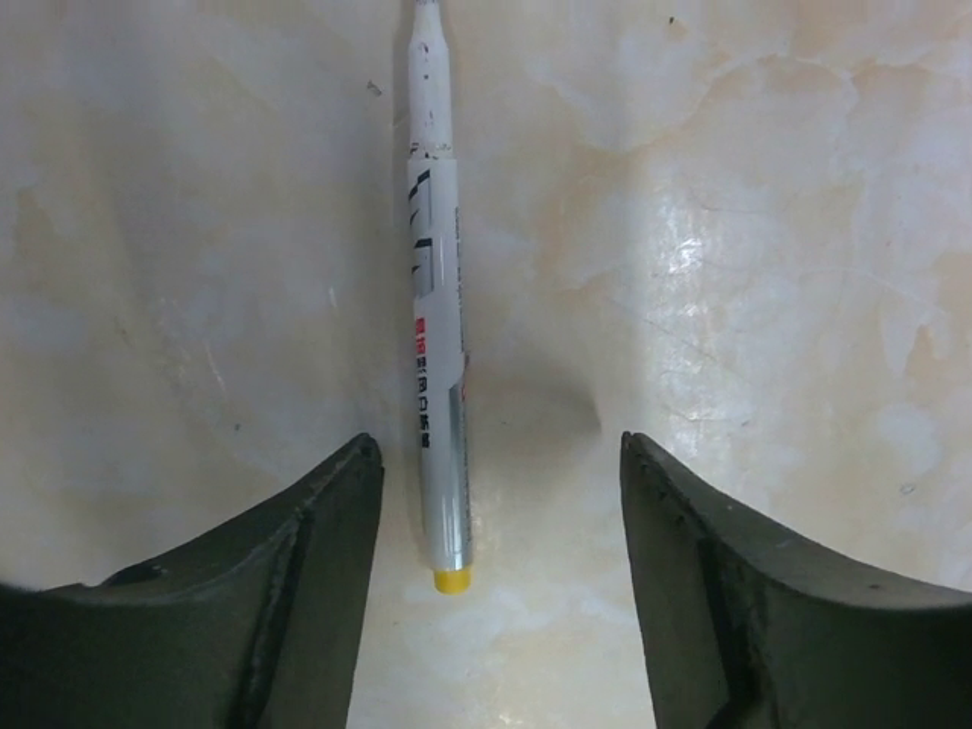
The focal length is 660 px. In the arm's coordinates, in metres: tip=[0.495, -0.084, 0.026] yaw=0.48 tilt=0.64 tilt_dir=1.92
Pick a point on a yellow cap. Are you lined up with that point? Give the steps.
Yellow cap: at (450, 580)
Spot straight below the gripper: (496, 437)
Error right in the picture ≈ -0.011 m
Error up in the picture ≈ -0.035 m
Picture right, in the arm's axes = (cos(yaw), sin(yaw)) = (cos(0.48), sin(0.48)) = (0.887, 0.462)
Picture up, in the arm's axes = (-sin(yaw), cos(yaw)) = (-0.462, 0.887)
Move = error right × picture right + error up × picture up = -0.011 × (0.887, 0.462) + (-0.035) × (-0.462, 0.887) = (0.006, -0.036) m
Goal = tip + move = (0.495, -0.084) + (0.006, -0.036) = (0.501, -0.120) m
Length of the move = √(0.006² + (-0.036)²) = 0.036 m
Lined up (within 0.02 m)? 0.036 ≥ 0.02, so no
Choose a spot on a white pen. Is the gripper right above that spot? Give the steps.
White pen: at (433, 167)
Spot straight below the gripper: (496, 437)
Error right in the picture ≈ -0.014 m
Error up in the picture ≈ 0.062 m
Picture right, in the arm's axes = (cos(yaw), sin(yaw)) = (cos(0.48), sin(0.48)) = (0.887, 0.462)
Picture up, in the arm's axes = (-sin(yaw), cos(yaw)) = (-0.462, 0.887)
Move = error right × picture right + error up × picture up = -0.014 × (0.887, 0.462) + 0.062 × (-0.462, 0.887) = (-0.041, 0.049) m
Goal = tip + move = (0.495, -0.084) + (-0.041, 0.049) = (0.454, -0.035) m
Length of the move = √((-0.041)² + 0.049²) = 0.064 m
Lined up (within 0.02 m)? 0.064 ≥ 0.02, so no
